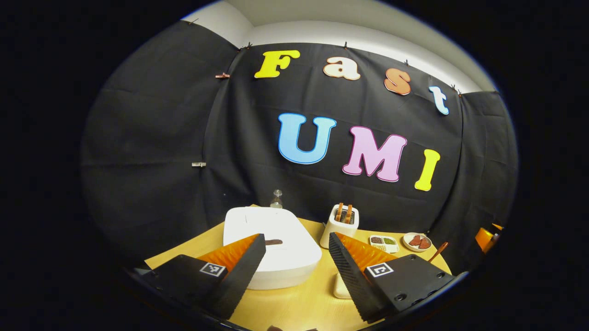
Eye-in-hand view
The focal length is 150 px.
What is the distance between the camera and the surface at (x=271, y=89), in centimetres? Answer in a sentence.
The depth of the surface at (x=271, y=89) is 77.9 cm.
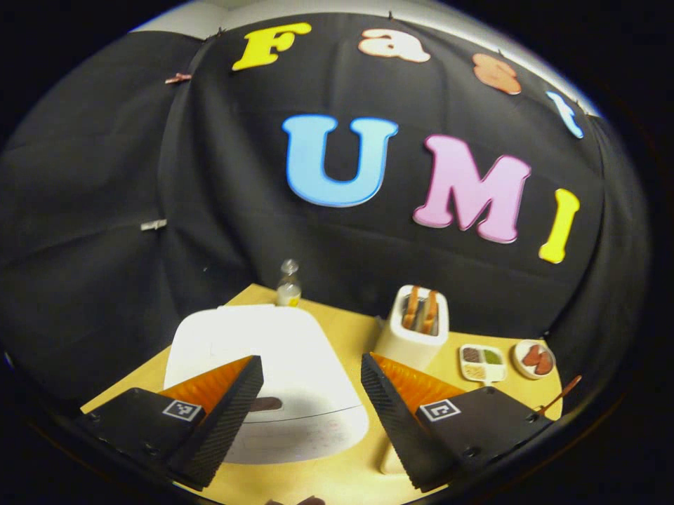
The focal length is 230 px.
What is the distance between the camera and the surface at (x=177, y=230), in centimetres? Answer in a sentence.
The depth of the surface at (x=177, y=230) is 68.0 cm.
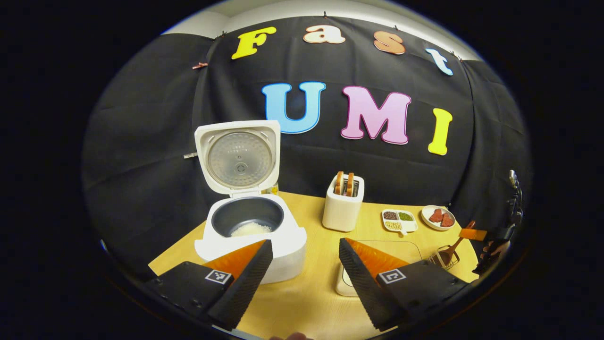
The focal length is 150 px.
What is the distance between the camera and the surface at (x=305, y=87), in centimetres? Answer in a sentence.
The depth of the surface at (x=305, y=87) is 60.4 cm.
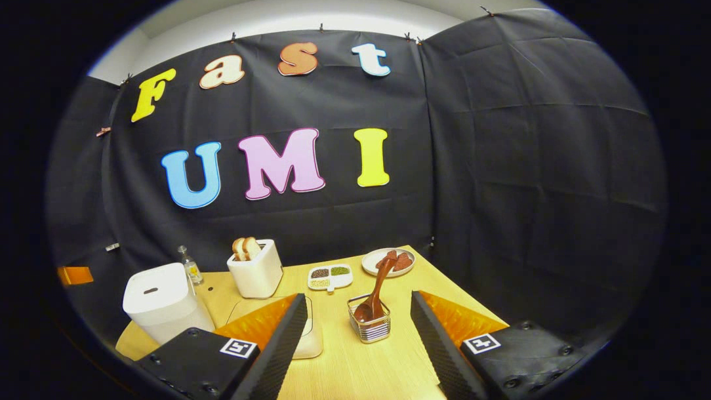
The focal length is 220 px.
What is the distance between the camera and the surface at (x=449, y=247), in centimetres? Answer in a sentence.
The depth of the surface at (x=449, y=247) is 106.3 cm.
